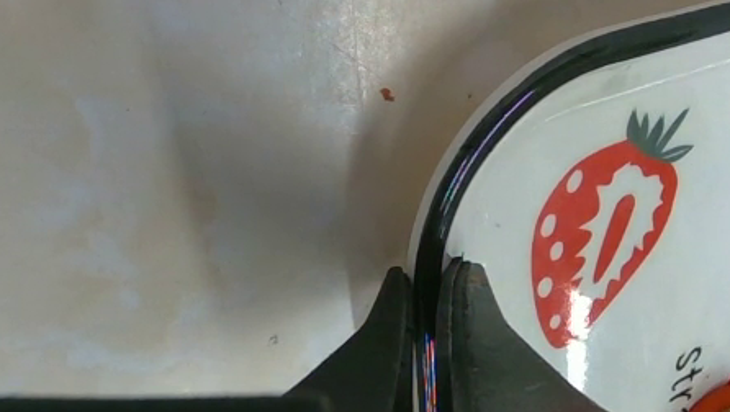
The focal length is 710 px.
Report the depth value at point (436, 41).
The camera is 5.3 inches from point (436, 41).

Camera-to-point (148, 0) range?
It's roughly 4.4 inches from the lens.

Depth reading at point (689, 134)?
It's roughly 6.9 inches from the lens.

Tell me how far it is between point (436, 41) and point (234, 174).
Roughly 1.8 inches in a straight line.

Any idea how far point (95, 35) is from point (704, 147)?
Best guess: 5.9 inches.

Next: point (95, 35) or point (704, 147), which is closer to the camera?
Point (95, 35) is in front.

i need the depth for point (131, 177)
Point (131, 177) sits about 4.9 inches away.

